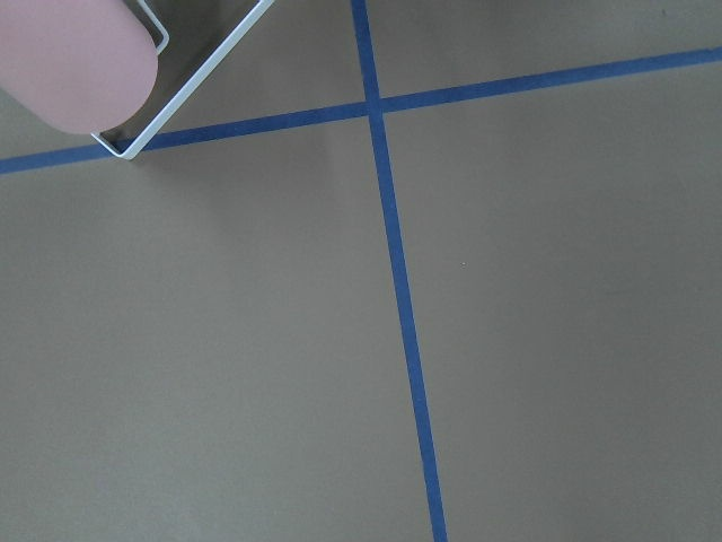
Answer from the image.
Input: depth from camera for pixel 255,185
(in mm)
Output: 362mm
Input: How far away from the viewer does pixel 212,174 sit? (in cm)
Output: 36.1cm
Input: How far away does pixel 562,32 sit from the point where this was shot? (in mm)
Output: 356mm
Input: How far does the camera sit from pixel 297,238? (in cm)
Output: 36.5cm
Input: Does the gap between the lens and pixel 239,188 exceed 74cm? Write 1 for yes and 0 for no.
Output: 0
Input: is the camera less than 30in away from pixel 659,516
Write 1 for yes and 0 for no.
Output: 1
